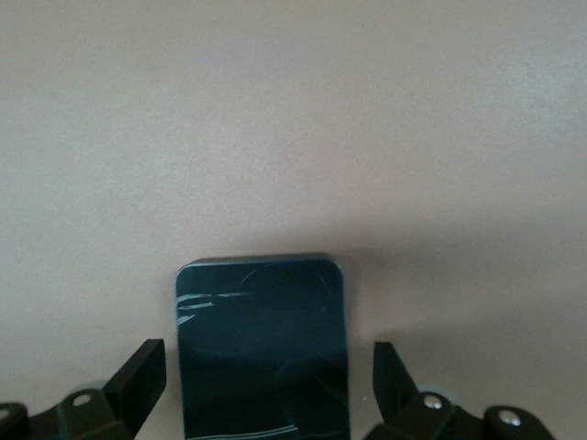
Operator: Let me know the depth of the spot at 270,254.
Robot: About 16.7 centimeters.
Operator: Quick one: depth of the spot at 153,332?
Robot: Its depth is about 16.8 centimeters.
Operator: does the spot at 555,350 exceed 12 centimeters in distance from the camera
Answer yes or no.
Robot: yes
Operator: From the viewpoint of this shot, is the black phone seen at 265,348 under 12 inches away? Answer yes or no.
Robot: yes
